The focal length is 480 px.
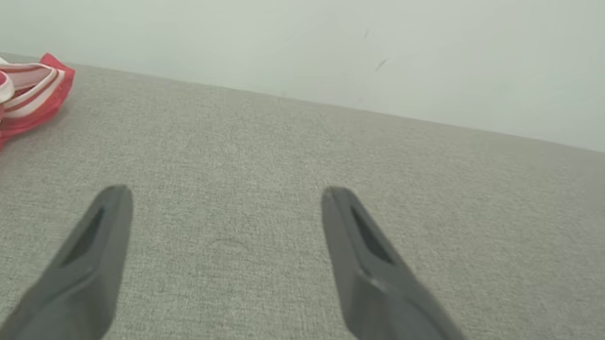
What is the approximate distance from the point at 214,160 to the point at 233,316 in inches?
5.31

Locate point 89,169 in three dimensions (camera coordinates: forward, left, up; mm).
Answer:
(291, 138, 1)

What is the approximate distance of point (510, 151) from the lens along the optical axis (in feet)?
1.599

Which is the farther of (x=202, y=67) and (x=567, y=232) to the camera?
(x=202, y=67)

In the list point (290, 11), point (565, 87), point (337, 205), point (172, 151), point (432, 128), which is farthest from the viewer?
point (565, 87)

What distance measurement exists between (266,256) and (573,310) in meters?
0.182

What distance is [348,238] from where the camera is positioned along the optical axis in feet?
0.307

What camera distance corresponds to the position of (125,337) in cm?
20.3

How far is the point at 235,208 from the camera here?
0.961 feet

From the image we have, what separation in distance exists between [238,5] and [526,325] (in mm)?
496

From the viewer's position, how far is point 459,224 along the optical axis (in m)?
0.345

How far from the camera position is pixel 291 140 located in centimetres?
39.2

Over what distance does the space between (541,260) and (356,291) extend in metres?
0.289

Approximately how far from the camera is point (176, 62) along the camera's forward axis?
25.23 inches

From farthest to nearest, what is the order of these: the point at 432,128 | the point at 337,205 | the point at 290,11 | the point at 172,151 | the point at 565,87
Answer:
1. the point at 565,87
2. the point at 290,11
3. the point at 432,128
4. the point at 172,151
5. the point at 337,205

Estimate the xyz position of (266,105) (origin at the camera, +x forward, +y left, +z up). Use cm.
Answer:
(45.2, 3.4, 6.1)

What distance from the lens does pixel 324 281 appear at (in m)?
0.262

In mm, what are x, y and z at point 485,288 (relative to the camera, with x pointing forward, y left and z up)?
(296, -104, -70)

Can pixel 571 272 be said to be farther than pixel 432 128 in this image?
No

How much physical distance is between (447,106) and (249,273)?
558 millimetres

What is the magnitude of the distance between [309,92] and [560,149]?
1.010 ft

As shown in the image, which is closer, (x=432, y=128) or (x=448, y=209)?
(x=448, y=209)

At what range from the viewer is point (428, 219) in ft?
1.116
